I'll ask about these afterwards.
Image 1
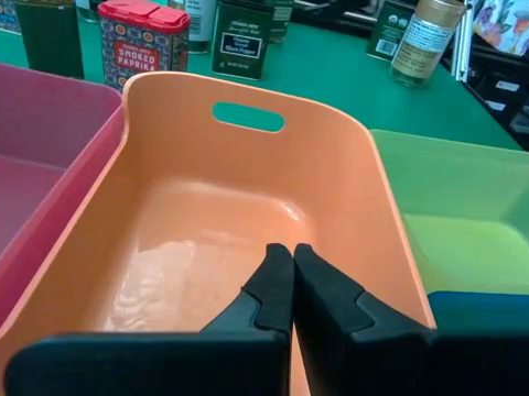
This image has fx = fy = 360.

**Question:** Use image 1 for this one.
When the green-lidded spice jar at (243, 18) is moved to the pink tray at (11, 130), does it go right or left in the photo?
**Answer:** left

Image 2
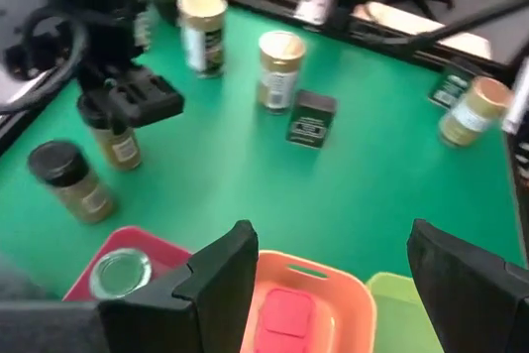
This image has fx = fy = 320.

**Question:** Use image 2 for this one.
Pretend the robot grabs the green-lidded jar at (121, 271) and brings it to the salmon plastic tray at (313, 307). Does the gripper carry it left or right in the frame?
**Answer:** right

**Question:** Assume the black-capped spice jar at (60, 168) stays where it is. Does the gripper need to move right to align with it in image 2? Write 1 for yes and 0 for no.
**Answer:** 0

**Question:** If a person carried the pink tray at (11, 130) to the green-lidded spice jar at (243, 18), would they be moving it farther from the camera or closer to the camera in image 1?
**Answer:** farther

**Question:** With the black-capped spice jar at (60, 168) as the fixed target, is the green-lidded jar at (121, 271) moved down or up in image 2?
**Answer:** up

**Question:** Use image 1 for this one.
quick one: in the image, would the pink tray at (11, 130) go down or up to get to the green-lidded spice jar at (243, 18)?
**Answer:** up

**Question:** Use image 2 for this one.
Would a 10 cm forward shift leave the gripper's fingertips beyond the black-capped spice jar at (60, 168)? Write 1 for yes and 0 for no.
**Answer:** 0

